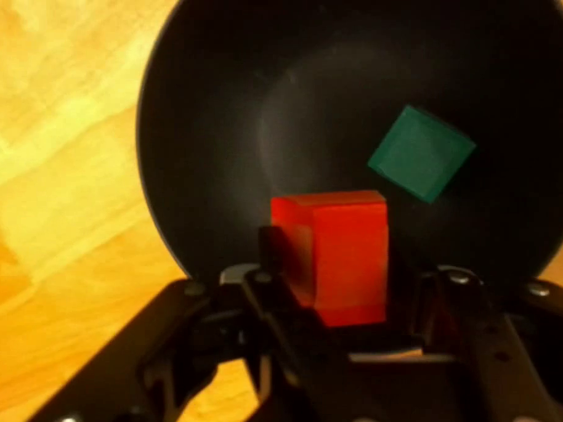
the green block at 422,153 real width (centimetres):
3
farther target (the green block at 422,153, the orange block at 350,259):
green block
